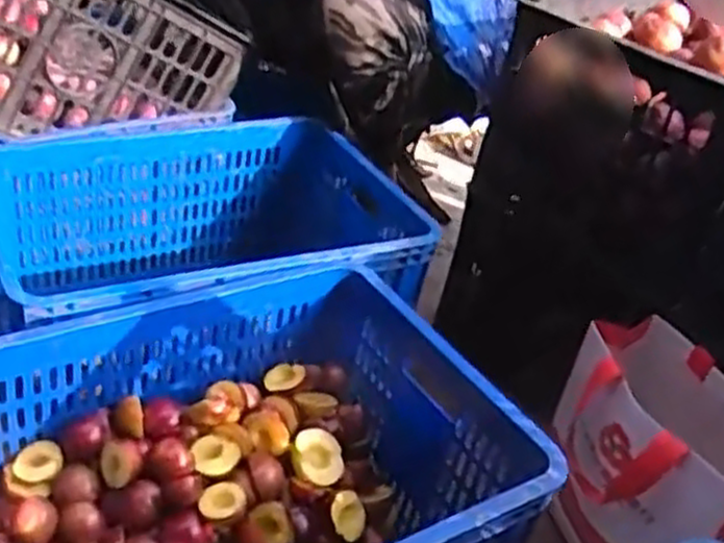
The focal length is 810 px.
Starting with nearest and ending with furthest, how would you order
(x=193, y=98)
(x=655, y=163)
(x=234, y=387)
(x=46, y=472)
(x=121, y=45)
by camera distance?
(x=46, y=472) → (x=234, y=387) → (x=655, y=163) → (x=121, y=45) → (x=193, y=98)

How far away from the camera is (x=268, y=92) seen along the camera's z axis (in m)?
1.435

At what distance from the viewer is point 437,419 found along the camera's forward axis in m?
0.897

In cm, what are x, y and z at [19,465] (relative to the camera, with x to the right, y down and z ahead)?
(-34.8, 19.8, 79.5)

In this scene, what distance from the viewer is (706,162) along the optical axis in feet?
3.054

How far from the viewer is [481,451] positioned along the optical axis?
85.1 centimetres

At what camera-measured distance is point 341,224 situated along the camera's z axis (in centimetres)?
131.9

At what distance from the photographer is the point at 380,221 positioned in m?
1.315

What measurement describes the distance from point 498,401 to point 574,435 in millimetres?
189

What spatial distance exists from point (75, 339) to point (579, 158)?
0.698 metres

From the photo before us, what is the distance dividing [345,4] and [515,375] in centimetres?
59.6

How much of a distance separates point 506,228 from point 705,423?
1.415 ft

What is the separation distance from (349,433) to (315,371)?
0.085m

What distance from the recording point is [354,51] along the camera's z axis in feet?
3.722

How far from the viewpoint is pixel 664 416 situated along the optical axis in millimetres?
944

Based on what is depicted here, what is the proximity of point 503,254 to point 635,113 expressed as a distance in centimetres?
35.1

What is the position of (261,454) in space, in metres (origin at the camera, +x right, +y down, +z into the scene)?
(-0.108, 0.197, 0.865)

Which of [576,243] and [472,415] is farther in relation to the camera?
[576,243]

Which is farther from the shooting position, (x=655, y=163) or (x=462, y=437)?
(x=655, y=163)

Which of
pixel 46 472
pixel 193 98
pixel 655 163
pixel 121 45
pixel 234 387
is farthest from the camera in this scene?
pixel 193 98

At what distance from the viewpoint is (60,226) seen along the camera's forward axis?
1143mm

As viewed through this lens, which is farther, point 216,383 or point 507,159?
point 507,159

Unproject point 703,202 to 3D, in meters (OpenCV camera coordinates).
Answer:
(0.389, -0.079, 0.972)
